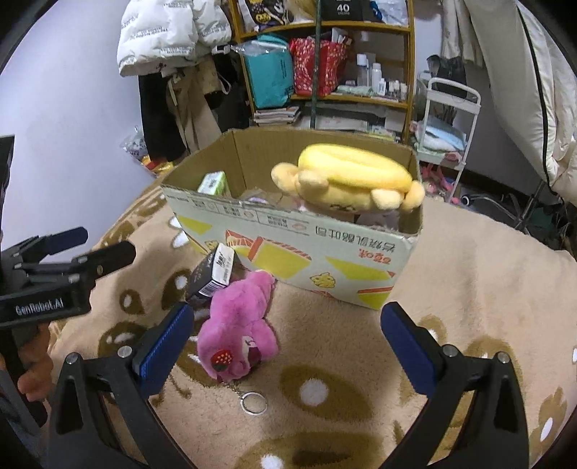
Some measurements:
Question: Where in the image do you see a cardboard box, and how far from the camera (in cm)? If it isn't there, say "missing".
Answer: x=299, y=248, 18.0 cm

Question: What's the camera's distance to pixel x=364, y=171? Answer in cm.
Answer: 13.0 cm.

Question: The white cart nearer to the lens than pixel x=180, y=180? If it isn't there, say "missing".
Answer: No.

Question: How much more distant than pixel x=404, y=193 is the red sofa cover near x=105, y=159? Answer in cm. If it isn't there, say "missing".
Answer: missing

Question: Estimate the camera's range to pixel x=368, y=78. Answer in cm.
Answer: Looks like 69.7 cm.

